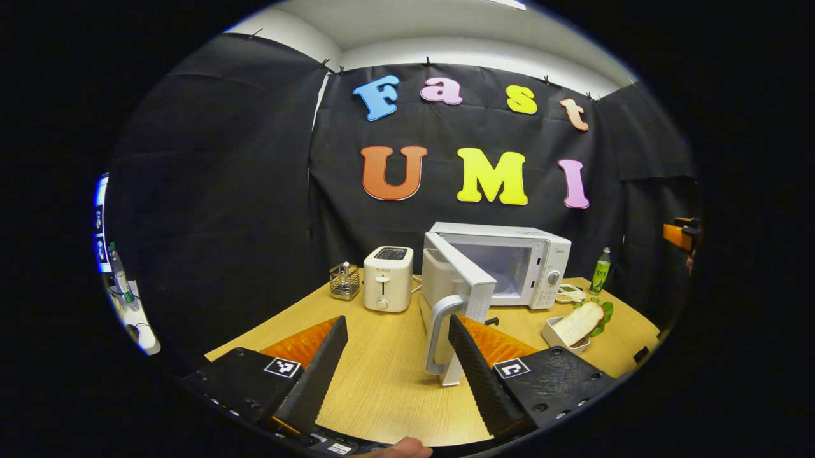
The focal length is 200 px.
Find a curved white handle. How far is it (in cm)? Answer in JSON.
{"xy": [451, 304], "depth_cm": 19.7}
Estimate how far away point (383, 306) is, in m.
0.473
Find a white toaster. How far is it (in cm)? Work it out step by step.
Location: (389, 261)
Edges: (364, 278), (411, 279)
Apparent span = √((411 - 364)² + (279 - 278)²) = 47 px
Real span ≈ 11.3 cm
Depth = focal length · real span / apparent span = 200 · 11.3 / 47 = 48.1 cm
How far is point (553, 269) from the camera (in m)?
0.421
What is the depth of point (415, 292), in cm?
61.1
